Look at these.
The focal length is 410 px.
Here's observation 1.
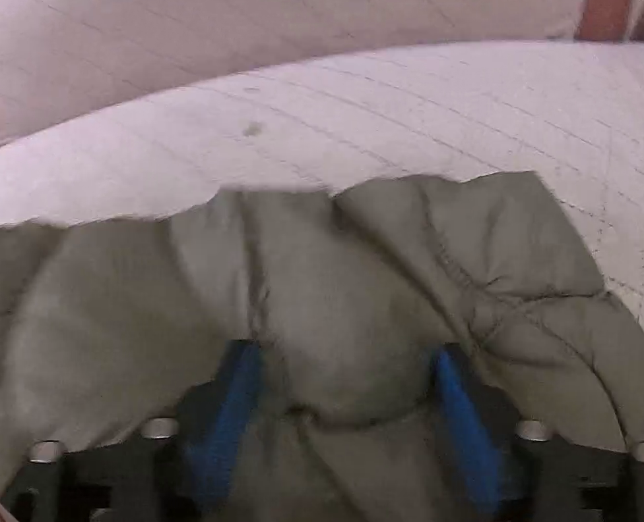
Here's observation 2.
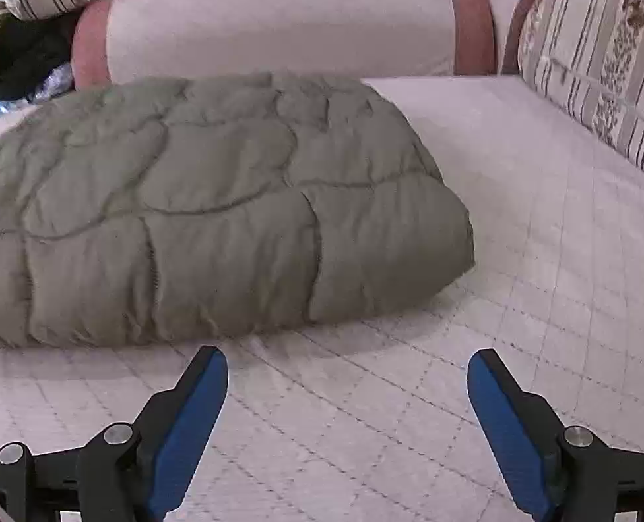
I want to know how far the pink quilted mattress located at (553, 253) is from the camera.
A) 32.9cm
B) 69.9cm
A
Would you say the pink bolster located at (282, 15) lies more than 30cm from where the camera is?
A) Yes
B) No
A
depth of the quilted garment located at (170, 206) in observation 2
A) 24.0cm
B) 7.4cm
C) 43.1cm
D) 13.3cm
A
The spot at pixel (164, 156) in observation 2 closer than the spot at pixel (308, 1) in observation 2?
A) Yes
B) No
A
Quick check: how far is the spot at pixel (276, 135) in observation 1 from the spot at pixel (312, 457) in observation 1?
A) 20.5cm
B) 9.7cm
A
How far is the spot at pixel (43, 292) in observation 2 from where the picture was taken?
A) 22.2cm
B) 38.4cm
A
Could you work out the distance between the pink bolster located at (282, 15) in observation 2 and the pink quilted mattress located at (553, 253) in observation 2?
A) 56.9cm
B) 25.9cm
A
